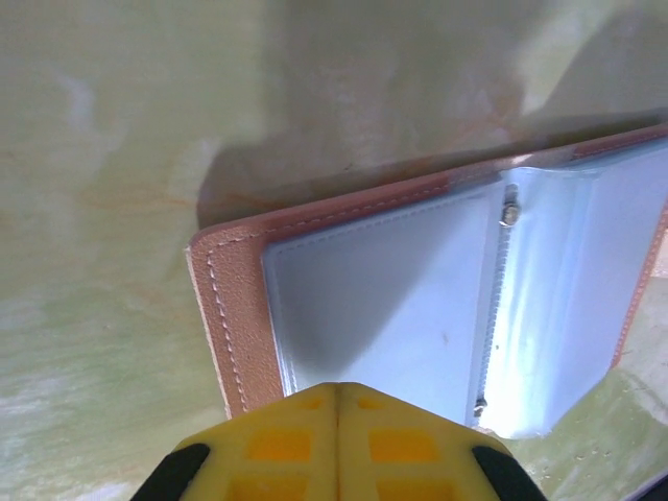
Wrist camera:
**Question:** How far is point (82, 118) from where the picture was taken? Tell me briefly.
**Answer:** Relative to the camera, point (82, 118) sits at a depth of 61mm.

**Question:** How far is the card holder @ (438, 303) from where the picture was taken? Tell me briefly.
**Answer:** Relative to the camera, the card holder @ (438, 303) sits at a depth of 108mm.

**Question:** How far is point (149, 406) from where the picture was taken? Tell me briefly.
**Answer:** Relative to the camera, point (149, 406) sits at a depth of 86mm.

